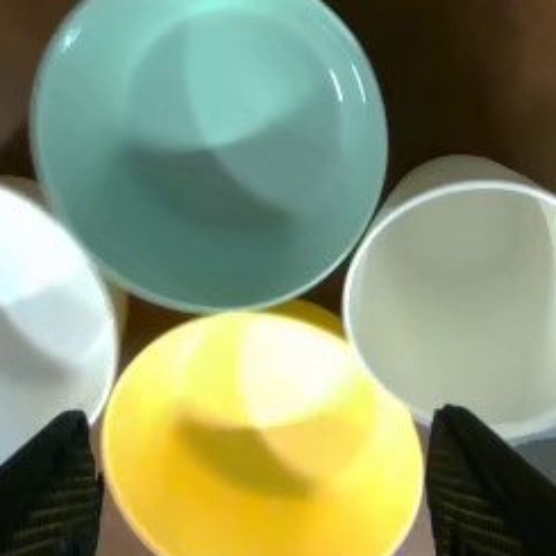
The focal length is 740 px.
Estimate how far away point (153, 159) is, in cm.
29.7
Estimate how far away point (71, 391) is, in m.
0.321
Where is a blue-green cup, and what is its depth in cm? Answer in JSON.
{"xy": [209, 137], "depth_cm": 29.4}
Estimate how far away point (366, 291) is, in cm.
23.6
